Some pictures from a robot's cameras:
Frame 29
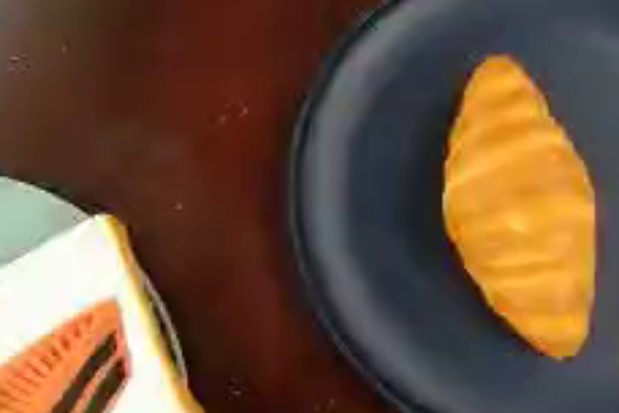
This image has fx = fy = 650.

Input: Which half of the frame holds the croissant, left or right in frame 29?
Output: right
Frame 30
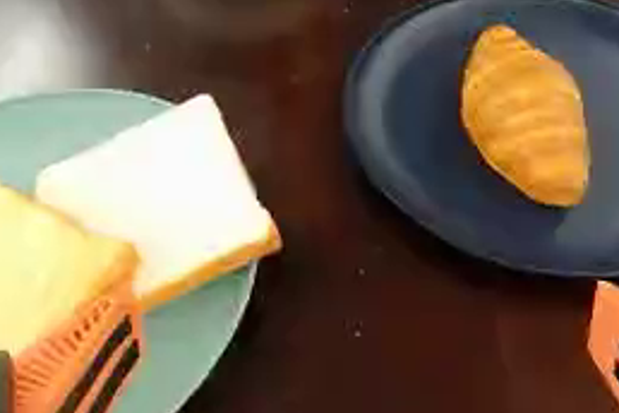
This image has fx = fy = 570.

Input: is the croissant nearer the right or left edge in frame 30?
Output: right
